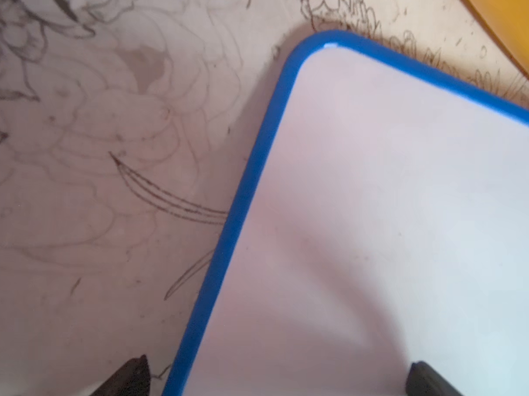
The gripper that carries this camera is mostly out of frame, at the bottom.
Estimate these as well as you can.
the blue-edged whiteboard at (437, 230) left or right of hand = right
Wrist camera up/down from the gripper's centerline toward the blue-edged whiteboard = up
